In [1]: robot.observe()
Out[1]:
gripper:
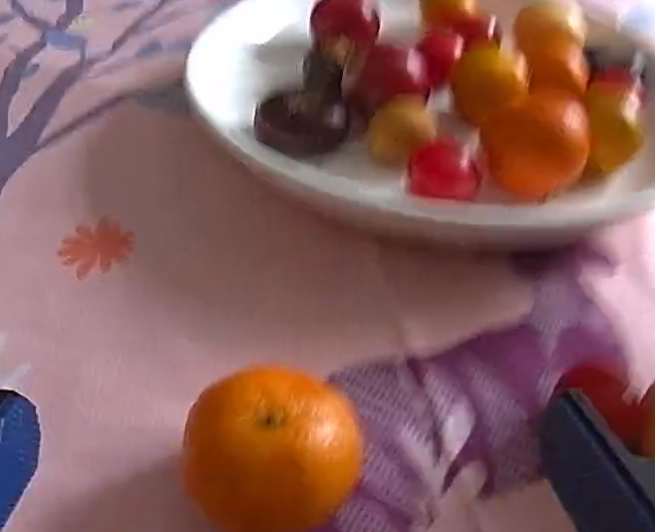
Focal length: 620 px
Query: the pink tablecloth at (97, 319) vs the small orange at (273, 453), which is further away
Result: the pink tablecloth
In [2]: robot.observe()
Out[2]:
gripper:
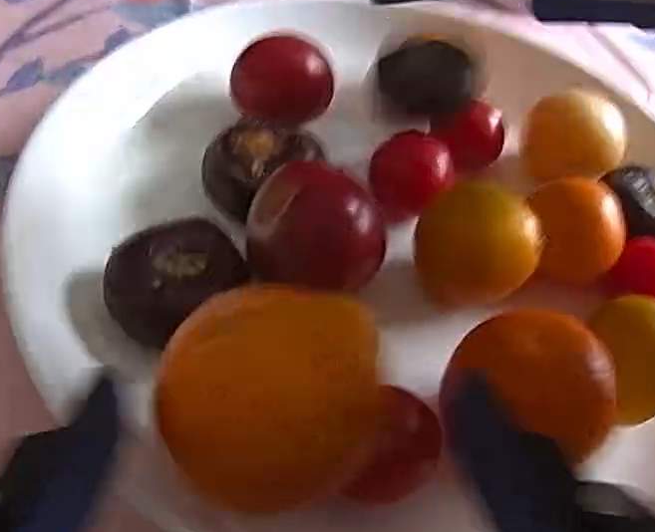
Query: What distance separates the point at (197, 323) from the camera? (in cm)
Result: around 12.0 centimetres
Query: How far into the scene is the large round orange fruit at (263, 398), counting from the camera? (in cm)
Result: around 11.1 centimetres
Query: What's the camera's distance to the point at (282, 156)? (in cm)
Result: around 19.6 centimetres
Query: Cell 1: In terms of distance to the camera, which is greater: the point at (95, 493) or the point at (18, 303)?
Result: the point at (18, 303)
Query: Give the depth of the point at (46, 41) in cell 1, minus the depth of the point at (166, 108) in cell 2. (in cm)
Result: 16.0 centimetres
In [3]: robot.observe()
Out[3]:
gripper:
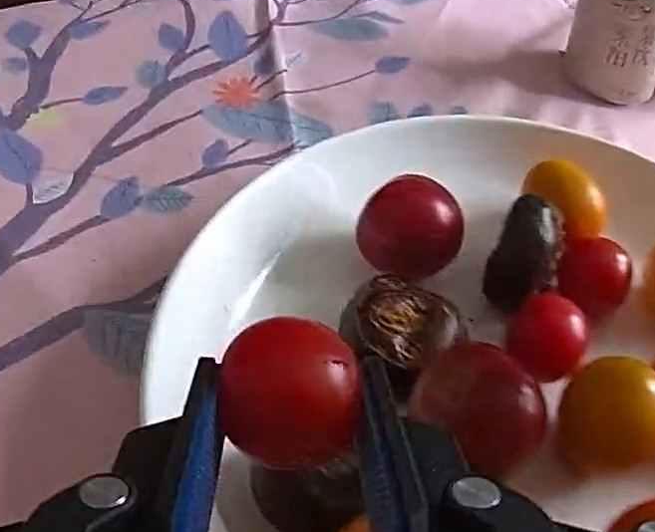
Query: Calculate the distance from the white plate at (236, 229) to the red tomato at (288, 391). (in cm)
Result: around 11.0 centimetres
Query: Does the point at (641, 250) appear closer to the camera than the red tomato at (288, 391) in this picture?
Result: no
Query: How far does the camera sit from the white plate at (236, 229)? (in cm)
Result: around 21.0 centimetres
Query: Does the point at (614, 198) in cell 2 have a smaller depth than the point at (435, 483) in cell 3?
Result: no
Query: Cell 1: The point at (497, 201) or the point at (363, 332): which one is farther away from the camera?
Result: the point at (497, 201)
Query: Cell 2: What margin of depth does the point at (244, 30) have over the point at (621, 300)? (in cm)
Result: around 8.5 centimetres
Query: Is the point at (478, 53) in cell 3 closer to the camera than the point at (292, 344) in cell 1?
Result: no
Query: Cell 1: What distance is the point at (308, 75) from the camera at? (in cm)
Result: around 29.6 centimetres
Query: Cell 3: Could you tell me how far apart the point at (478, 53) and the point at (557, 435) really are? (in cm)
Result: around 27.4 centimetres
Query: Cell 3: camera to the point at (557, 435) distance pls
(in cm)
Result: around 17.5 centimetres
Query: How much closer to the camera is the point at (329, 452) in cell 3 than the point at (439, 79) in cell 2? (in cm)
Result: 9.3 centimetres
